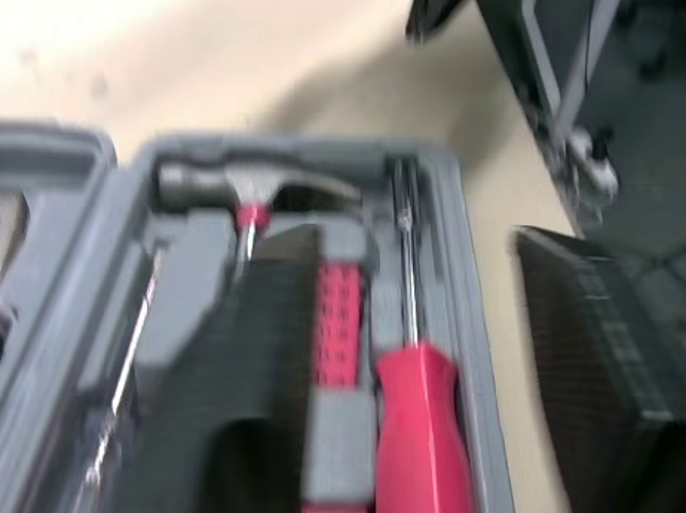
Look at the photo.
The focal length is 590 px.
The depth of the surface at x=122, y=107 is 0.269 metres.
Of the surface at x=434, y=439 and the surface at x=376, y=67, the one nearer the lens is the surface at x=434, y=439.
Comparing the surface at x=348, y=232 and the surface at x=379, y=487, the smaller distance from the camera belongs to the surface at x=379, y=487.
From the viewpoint of this photo, the surface at x=259, y=86 is 0.277 metres away.
As far as I can tell, the surface at x=263, y=199 is 0.204 metres from the camera.
